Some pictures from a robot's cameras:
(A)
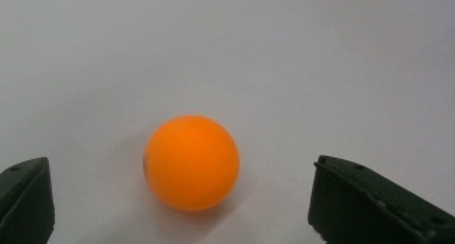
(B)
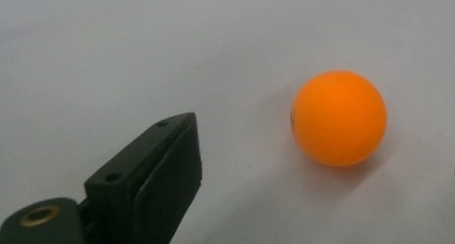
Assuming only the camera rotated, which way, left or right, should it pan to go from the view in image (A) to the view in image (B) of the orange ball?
Left
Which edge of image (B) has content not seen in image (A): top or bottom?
Bottom
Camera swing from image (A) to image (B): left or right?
Left
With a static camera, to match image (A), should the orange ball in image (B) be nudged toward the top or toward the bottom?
Toward the bottom
